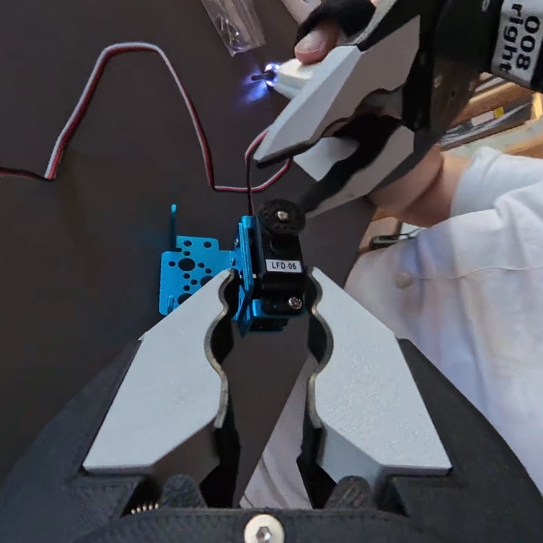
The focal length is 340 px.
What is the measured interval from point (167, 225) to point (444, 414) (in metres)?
0.152

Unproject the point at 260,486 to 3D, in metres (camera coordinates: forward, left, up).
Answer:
(0.207, 0.007, -0.143)

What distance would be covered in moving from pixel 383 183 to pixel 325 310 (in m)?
0.138

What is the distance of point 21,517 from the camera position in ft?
0.173

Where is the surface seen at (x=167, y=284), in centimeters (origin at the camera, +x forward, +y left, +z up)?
(16.0, 4.9, -0.8)

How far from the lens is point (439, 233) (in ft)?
1.198

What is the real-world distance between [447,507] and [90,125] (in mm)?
182

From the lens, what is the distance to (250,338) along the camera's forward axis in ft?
0.700

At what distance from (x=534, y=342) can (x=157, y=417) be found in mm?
297

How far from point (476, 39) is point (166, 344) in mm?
233

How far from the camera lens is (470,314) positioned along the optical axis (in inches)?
11.48

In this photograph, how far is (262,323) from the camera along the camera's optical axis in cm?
14.3

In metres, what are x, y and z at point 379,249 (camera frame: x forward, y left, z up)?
(0.416, -0.133, 0.022)

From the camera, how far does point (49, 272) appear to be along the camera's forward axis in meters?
0.127

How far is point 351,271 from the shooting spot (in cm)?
39.3

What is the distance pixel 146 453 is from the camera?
6.3 cm

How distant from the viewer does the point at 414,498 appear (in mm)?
54
